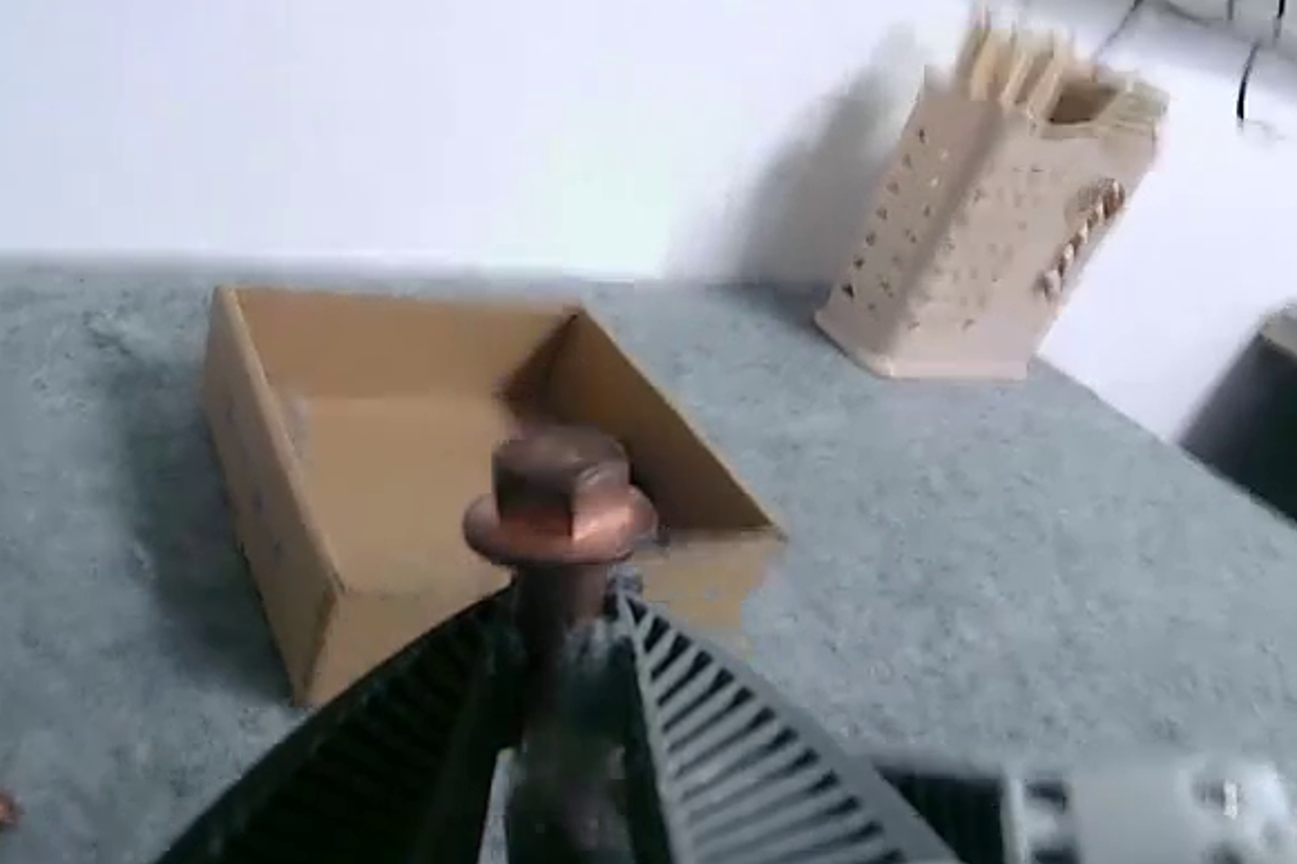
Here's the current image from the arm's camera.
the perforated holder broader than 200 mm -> no
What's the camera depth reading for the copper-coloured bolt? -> roughly 107 mm
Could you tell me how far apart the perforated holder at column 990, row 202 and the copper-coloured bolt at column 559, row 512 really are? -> roughly 490 mm
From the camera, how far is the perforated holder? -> roughly 528 mm
